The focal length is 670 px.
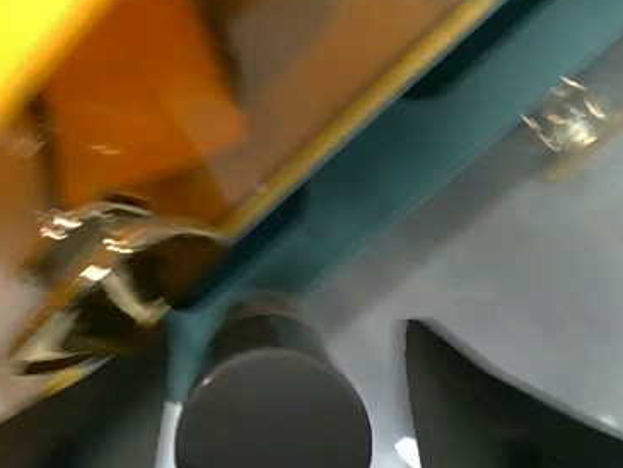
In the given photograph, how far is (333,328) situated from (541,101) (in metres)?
0.143

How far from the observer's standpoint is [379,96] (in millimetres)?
130

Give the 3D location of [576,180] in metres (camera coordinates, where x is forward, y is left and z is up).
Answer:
(0.267, -0.104, 0.021)

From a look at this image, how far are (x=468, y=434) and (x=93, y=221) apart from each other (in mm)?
65

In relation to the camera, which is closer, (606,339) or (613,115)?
(613,115)

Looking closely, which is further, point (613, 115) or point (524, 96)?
point (613, 115)

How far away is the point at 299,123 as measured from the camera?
128 mm

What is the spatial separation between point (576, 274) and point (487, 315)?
38 mm

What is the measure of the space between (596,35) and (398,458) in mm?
186

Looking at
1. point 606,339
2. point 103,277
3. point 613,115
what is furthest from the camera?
point 606,339

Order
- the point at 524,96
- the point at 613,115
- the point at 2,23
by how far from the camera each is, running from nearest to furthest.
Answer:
the point at 2,23, the point at 524,96, the point at 613,115

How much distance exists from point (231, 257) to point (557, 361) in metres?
0.136

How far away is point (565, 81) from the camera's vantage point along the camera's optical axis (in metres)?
0.193

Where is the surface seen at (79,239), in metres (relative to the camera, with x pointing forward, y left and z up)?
(0.104, 0.036, -0.001)

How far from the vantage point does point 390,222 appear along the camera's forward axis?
0.683 ft

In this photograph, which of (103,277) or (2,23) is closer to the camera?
(2,23)

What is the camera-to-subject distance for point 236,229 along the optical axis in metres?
0.137

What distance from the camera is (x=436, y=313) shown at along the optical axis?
0.936ft

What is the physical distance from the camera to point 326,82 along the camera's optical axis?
12.4 centimetres

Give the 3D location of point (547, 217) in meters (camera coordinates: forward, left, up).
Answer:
(0.270, -0.094, 0.007)

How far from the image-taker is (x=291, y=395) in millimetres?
115

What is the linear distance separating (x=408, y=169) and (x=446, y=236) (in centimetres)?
8.4

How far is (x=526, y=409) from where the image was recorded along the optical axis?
0.092m
